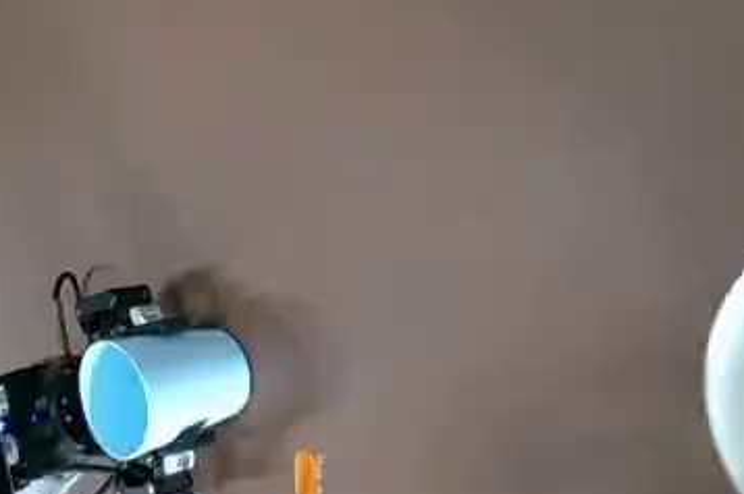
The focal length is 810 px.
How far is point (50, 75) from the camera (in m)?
0.630
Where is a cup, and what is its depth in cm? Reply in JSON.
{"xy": [152, 387], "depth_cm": 44.8}
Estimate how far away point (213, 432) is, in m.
0.510
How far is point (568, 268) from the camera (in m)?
0.331
